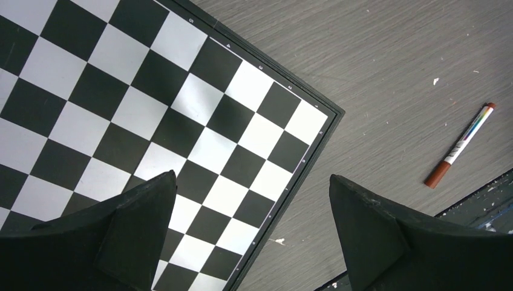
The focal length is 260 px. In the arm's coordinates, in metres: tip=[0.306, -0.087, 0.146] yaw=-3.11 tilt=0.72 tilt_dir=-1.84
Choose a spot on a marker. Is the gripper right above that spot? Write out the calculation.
Marker: at (437, 175)
Where the gripper would land: (225, 144)
Gap right in the picture ≈ 0.292 m
Gap up in the picture ≈ -0.060 m
Picture right, in the arm's axes = (cos(yaw), sin(yaw)) = (cos(-3.11), sin(-3.11)) = (-1.000, -0.032)
Picture up, in the arm's axes = (-sin(yaw), cos(yaw)) = (0.032, -1.000)
Move = gap right × picture right + gap up × picture up = 0.292 × (-1.000, -0.032) + (-0.060) × (0.032, -1.000) = (-0.294, 0.051) m
New position = tip + move = (0.306, -0.087) + (-0.294, 0.051) = (0.012, -0.036) m
Distance to move = √((-0.294)² + 0.051²) = 0.298 m
Lined up (within 0.02 m)? 0.298 ≥ 0.02, so no
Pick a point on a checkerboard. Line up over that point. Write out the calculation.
Checkerboard: at (138, 97)
Where the gripper would land: (225, 144)
Gap right in the picture ≈ -0.075 m
Gap up in the picture ≈ 0.045 m
Picture right, in the arm's axes = (cos(yaw), sin(yaw)) = (cos(-3.11), sin(-3.11)) = (-1.000, -0.032)
Picture up, in the arm's axes = (-sin(yaw), cos(yaw)) = (0.032, -1.000)
Move = gap right × picture right + gap up × picture up = -0.075 × (-1.000, -0.032) + 0.045 × (0.032, -1.000) = (0.076, -0.043) m
New position = tip + move = (0.306, -0.087) + (0.076, -0.043) = (0.382, -0.130) m
Distance to move = √(0.076² + (-0.043)²) = 0.087 m
Lined up before the move (within 0.02 m)? 0.087 ≥ 0.02, so no
